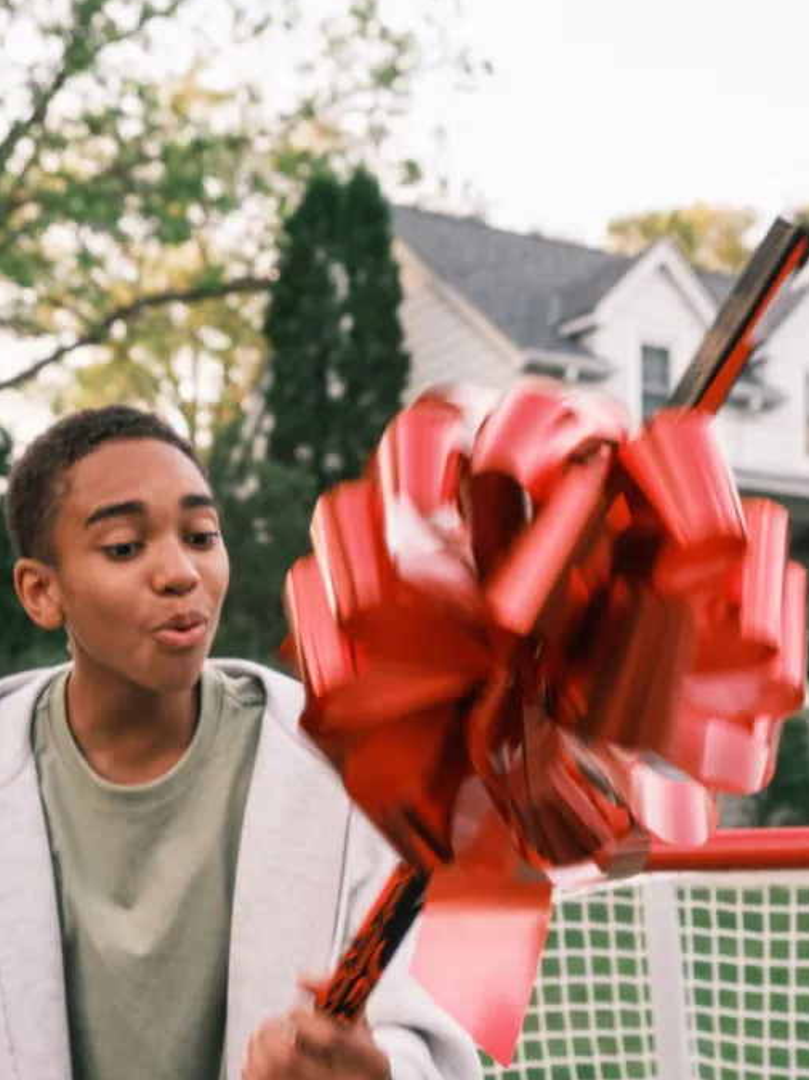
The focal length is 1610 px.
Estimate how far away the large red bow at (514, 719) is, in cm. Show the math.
Opposite edges: (801, 564), (418, 981)
Physical size ~ 32.6 cm
Size in pixels = sqrt((801 - 418)**2 + (981 - 564)**2) = 566 px
Distance = focal length * physical size / size in pixels = 1610 * 32.6 / 566 = 92.7 cm
